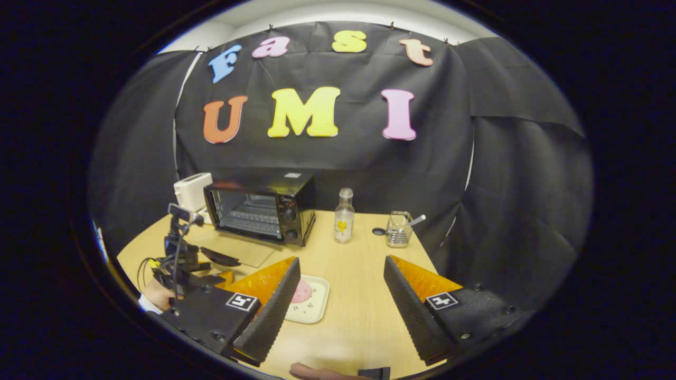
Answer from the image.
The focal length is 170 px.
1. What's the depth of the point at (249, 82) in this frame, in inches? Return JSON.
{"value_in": 25.0}
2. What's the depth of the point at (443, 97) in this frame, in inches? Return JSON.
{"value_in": 24.5}
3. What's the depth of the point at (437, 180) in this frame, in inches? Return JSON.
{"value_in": 29.7}
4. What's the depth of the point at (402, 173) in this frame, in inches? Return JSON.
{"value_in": 30.0}
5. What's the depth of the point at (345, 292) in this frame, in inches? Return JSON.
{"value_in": 13.0}
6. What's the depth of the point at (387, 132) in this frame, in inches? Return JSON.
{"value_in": 28.2}
